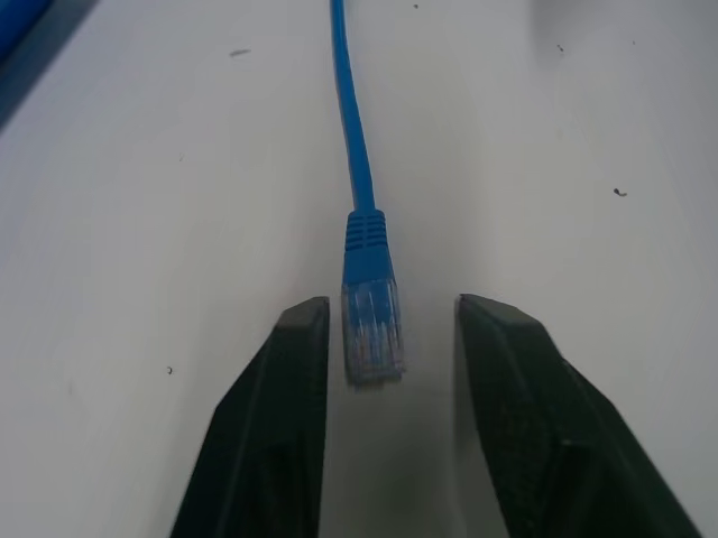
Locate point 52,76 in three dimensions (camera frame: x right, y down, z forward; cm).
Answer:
(-10.2, -6.5, 14.5)

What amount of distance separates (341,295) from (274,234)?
2.5 centimetres

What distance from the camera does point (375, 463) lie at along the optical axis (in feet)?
0.280

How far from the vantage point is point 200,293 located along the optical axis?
107 mm

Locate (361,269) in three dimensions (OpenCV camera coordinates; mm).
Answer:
(1, 0, 101)

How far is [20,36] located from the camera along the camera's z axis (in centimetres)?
15.4

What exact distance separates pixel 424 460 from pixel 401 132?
0.084 m

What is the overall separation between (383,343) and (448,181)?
48mm

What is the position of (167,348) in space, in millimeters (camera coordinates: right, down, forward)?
(-44, 18, 102)

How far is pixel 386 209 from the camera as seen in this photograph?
0.367 ft

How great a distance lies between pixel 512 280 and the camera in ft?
0.332

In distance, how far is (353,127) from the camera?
0.405 ft

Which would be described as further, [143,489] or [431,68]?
[431,68]

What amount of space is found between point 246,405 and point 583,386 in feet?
0.175

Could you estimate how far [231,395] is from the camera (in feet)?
0.242

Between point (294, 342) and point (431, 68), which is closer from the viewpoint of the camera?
point (294, 342)

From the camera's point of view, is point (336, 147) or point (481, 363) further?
point (336, 147)

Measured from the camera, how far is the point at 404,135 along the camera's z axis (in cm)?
12.2

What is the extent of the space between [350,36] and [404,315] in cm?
9.6

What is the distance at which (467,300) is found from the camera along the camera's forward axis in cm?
9.3

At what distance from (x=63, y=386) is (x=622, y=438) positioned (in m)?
0.112
